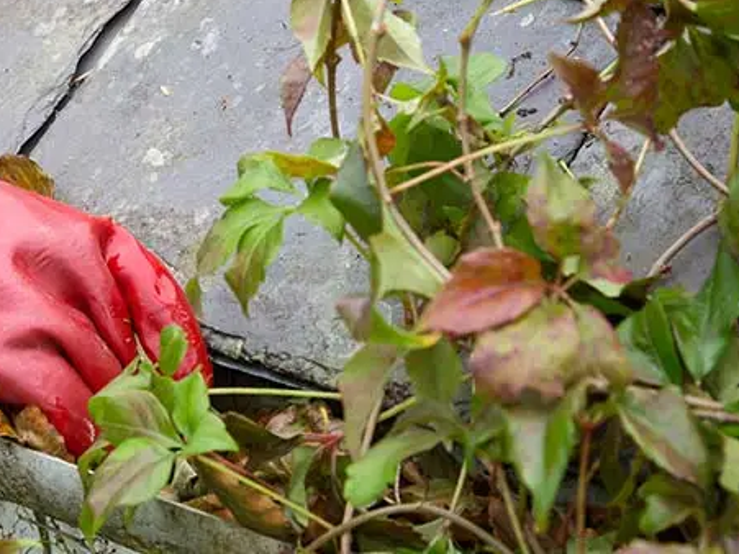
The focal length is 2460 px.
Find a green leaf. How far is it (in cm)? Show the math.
Position in the image: (715, 313)
Edge pixels: (693, 376), (734, 259)
Size in the image = sqrt((734 - 693)^2 + (376 - 259)^2) = 124 px
True size ≈ 4.7 cm
Distance from the camera = focal length * true size / size in the image = 2460 * 4.7 / 124 = 93.2 cm
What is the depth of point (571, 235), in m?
0.88
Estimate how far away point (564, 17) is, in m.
1.20
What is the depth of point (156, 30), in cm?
134.8
